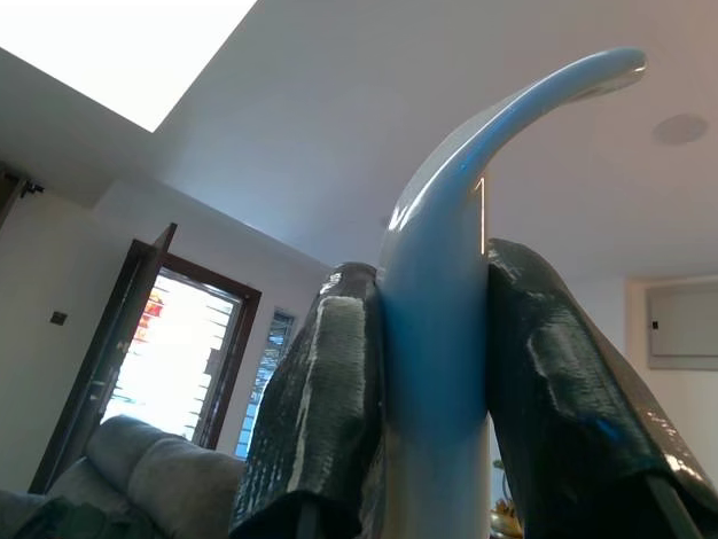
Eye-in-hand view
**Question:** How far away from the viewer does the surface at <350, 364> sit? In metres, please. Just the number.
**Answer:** 0.062

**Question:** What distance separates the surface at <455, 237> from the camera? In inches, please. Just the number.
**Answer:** 3.0

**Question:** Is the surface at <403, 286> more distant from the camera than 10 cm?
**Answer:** No.

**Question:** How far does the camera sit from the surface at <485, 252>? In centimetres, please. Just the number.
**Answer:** 8.1

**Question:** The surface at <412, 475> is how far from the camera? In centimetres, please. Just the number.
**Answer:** 8.4

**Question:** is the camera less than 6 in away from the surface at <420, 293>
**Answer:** Yes.

